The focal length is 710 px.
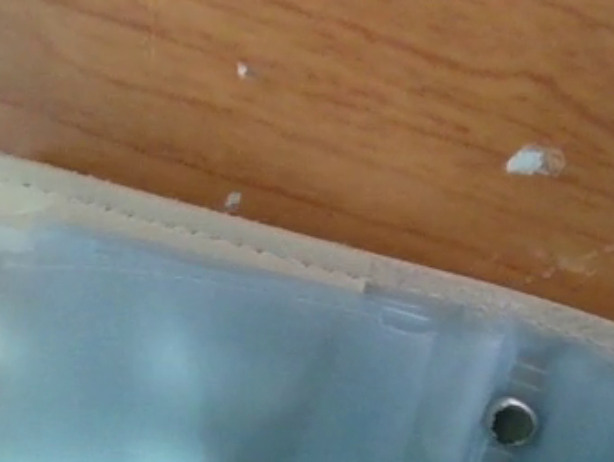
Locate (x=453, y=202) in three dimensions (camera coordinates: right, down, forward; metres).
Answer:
(0.018, -0.003, 0.089)

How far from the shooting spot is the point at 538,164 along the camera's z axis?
85 mm

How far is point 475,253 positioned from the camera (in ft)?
0.291

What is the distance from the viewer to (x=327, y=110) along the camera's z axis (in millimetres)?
91

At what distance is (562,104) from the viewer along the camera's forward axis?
84 mm

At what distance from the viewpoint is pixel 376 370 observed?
3.59 inches

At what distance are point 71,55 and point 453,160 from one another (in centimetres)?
5.4

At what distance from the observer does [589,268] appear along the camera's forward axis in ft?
0.279

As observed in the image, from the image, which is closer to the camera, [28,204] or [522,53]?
[522,53]

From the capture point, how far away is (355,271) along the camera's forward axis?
0.300 feet

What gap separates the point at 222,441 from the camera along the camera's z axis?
0.099 m

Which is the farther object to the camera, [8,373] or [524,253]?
[8,373]

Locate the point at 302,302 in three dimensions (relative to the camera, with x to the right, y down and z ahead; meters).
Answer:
(-0.001, 0.009, 0.093)

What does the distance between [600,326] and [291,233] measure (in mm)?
41

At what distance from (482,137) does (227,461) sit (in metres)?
0.056

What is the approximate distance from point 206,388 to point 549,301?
0.047 meters

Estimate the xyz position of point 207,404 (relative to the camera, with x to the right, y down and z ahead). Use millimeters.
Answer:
(-14, 24, 98)

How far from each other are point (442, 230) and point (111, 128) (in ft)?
0.155

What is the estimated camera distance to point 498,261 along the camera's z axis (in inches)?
3.47

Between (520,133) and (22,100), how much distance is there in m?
0.069
